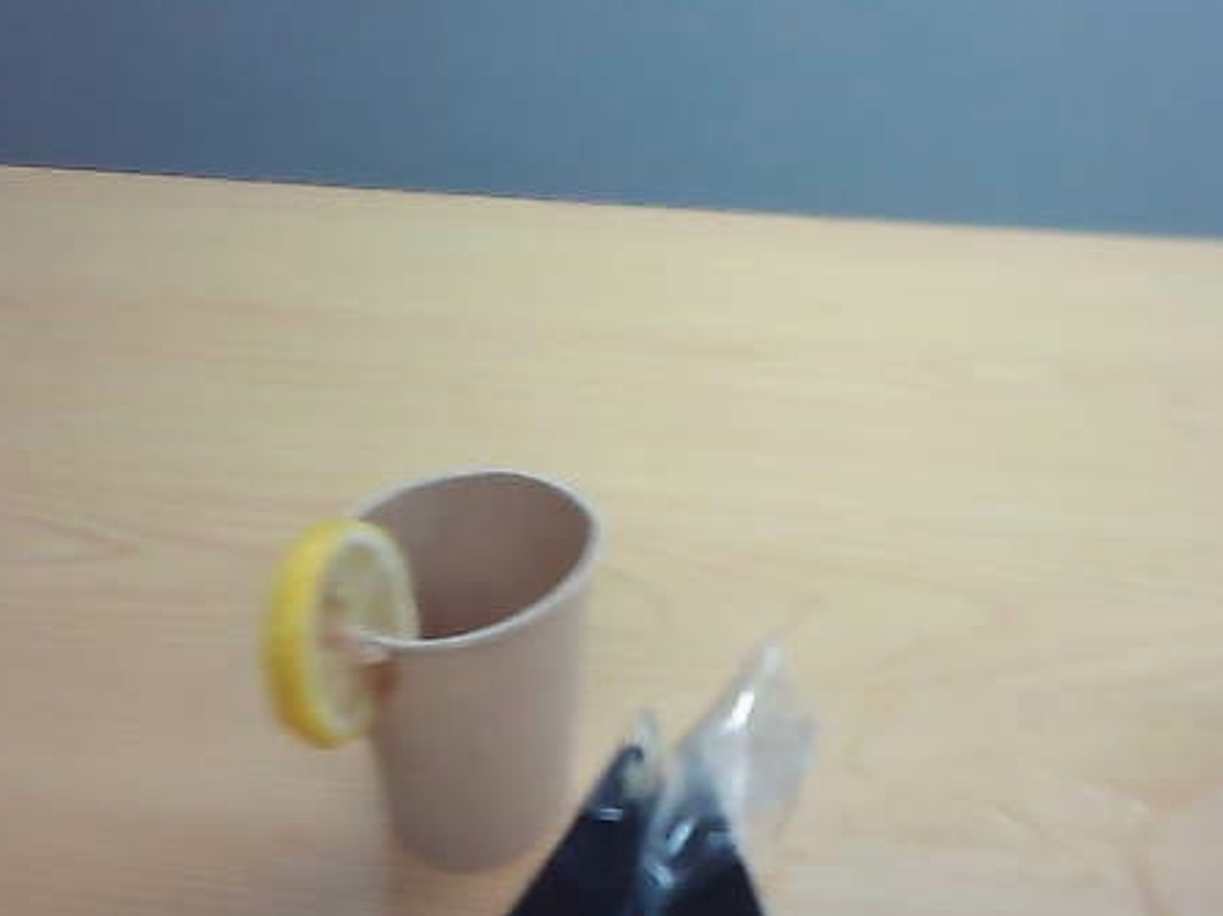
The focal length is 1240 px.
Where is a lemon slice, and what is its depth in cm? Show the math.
Location: (333, 629)
Edges: (279, 724), (383, 528)
Size in pixels = √((383 - 279)² + (724 - 528)²) = 222 px
Actual size ≈ 5.4 cm
Distance from the camera = focal length · actual size / size in pixels = 1240 · 5.4 / 222 = 30.2 cm
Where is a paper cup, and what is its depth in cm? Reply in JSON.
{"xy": [489, 670], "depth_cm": 31.7}
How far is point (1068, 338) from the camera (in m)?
0.654
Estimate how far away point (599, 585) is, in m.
0.468
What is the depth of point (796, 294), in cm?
69.5
